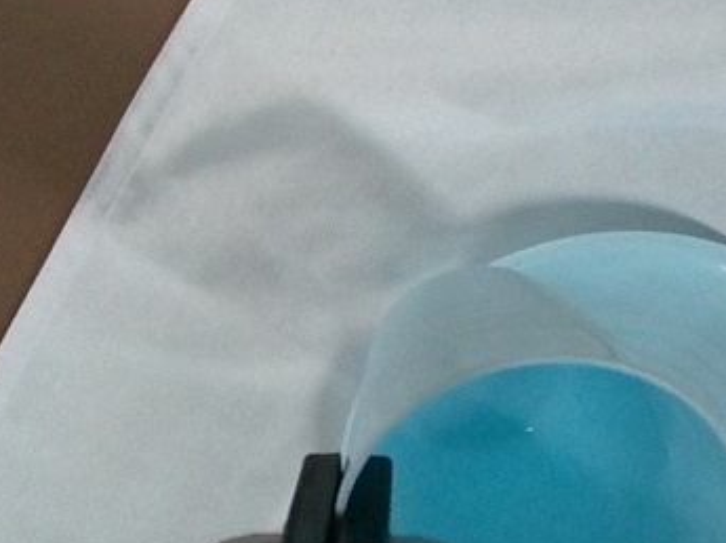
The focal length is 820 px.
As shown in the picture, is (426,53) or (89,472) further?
(89,472)

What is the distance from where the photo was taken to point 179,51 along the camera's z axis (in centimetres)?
25.4

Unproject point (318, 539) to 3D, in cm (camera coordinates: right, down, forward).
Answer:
(-0.7, 4.2, 13.1)

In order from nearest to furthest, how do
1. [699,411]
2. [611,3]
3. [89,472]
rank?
[699,411], [611,3], [89,472]

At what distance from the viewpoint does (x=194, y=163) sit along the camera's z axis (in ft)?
0.871

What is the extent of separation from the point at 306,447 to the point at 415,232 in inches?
3.52

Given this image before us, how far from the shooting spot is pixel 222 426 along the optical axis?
0.297m

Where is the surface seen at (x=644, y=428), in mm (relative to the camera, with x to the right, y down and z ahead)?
(74, 41, 212)

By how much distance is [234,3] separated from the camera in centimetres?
24.8

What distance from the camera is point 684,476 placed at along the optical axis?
194 millimetres

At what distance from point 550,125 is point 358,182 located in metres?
0.063

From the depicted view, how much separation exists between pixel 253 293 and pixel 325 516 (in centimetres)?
14.8

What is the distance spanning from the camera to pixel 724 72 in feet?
0.788

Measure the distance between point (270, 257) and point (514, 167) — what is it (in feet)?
0.282

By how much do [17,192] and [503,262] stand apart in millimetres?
162

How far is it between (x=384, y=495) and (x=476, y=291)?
99 mm

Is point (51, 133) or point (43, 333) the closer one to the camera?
point (51, 133)

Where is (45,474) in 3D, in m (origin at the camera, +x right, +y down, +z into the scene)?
(-0.117, 0.075, 0.310)

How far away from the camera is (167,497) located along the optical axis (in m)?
0.309

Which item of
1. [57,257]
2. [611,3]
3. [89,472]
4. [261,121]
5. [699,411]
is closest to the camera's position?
[699,411]

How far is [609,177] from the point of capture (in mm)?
254

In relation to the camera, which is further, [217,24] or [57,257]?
[57,257]

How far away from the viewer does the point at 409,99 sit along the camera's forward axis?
0.829 ft
